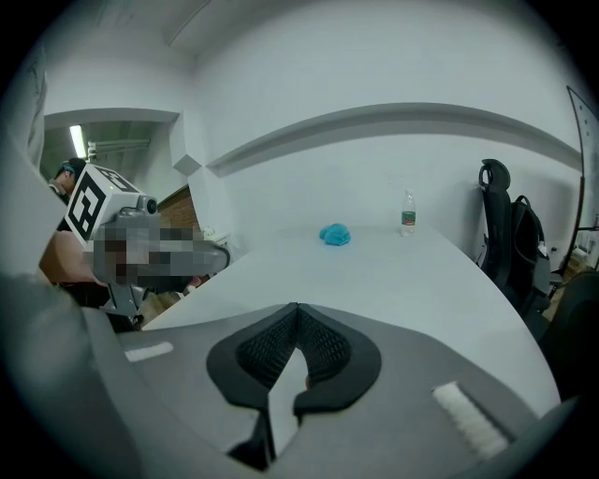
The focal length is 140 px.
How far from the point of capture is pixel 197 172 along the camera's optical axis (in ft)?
4.047

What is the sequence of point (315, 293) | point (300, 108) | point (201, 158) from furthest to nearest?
point (201, 158)
point (300, 108)
point (315, 293)

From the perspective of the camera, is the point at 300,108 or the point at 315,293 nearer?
the point at 315,293

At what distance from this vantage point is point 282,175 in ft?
3.459

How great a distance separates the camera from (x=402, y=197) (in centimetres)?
78.2

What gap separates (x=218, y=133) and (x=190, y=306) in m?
1.384

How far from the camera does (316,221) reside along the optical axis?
1074 mm

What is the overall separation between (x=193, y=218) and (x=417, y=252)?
2.600 meters

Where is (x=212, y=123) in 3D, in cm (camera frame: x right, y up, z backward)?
(-81.4, 107.0, -99.1)

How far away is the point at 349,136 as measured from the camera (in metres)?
0.780

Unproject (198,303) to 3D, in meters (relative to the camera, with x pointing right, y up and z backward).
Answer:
(-0.335, -0.219, -0.388)

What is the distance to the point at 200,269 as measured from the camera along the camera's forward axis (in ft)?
0.377

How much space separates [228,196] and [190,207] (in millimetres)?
1056

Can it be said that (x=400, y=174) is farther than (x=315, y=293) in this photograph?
Yes

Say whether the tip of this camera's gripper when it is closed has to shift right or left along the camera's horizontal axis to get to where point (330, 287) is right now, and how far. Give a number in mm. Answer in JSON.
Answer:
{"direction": "right", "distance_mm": 97}

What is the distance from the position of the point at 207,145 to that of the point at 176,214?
5.868ft

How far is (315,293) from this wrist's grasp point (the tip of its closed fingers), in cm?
29.6

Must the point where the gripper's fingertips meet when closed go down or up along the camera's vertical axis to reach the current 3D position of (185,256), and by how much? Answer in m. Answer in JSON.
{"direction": "up", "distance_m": 0.036}

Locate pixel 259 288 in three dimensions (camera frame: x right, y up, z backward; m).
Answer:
(-0.131, -0.166, -0.440)

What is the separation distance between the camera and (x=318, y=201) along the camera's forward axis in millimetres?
1015

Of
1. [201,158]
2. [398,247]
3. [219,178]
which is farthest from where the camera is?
[219,178]

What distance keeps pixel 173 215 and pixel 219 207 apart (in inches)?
69.95

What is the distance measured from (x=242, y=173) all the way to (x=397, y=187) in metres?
1.255

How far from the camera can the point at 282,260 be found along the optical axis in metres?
0.602

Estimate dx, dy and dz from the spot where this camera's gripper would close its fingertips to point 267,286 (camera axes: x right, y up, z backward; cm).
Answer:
(-10.0, -10.8, -33.8)

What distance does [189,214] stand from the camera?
75.69 inches

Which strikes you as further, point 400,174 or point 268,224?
point 268,224
